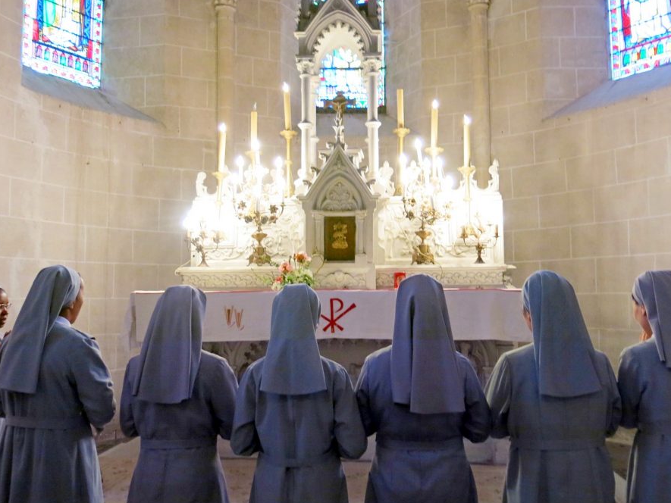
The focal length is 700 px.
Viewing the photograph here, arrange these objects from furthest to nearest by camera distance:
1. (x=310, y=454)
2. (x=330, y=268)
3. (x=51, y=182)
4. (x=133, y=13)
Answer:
1. (x=133, y=13)
2. (x=51, y=182)
3. (x=330, y=268)
4. (x=310, y=454)

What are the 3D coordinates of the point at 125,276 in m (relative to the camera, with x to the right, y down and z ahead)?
(-2.60, 0.30, 8.63)

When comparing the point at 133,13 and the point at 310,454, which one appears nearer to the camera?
the point at 310,454

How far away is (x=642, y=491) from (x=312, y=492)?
1.48 meters

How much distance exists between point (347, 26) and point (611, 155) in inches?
136

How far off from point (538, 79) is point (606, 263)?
256 centimetres

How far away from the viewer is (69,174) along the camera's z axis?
319 inches

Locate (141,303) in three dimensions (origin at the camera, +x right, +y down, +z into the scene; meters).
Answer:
(-1.70, 0.45, 6.11)

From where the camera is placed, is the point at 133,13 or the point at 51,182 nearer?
the point at 51,182

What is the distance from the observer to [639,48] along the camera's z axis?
869 cm

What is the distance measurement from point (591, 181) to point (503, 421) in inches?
235

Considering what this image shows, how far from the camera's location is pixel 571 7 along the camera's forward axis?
9.01 meters

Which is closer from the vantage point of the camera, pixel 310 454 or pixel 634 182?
pixel 310 454

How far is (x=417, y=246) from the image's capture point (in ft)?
22.8

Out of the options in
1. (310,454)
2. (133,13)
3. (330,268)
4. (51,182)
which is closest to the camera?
(310,454)

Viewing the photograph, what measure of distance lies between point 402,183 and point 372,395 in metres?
4.50

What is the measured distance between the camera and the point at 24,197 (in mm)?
7560

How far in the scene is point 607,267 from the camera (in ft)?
26.8

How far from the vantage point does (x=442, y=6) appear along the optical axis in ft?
31.9

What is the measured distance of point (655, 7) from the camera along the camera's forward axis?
8.50 metres

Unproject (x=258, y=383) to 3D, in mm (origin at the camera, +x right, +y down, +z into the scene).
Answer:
(-341, 583, 3088)

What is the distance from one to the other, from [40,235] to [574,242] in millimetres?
6235

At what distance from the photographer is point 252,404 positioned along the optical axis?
3.10 meters
